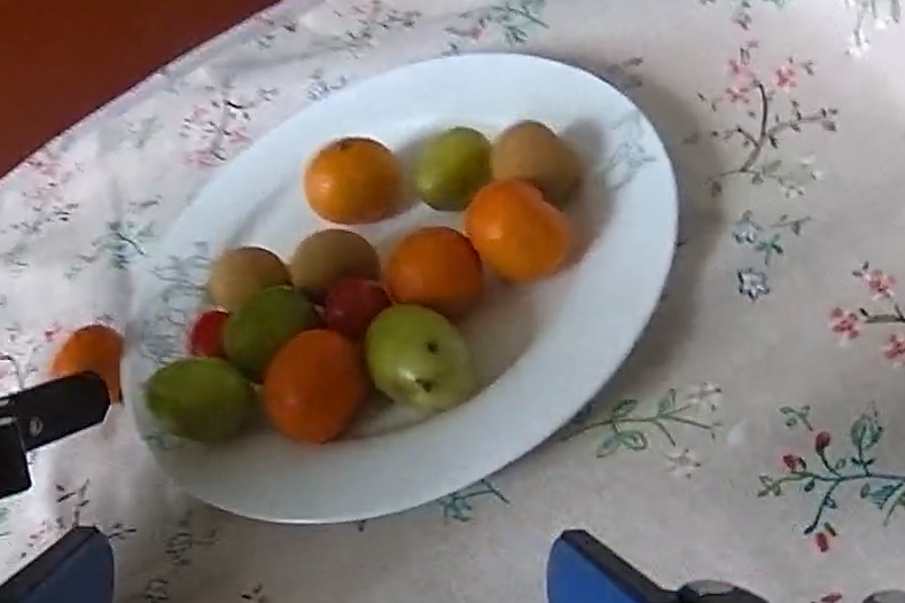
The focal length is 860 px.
What's the green fruit at column 195, row 396's width?
Approximately 3.5 cm.
How far into the scene is the green fruit at column 195, row 396, counting from the camera?
Depth: 26.0 cm.
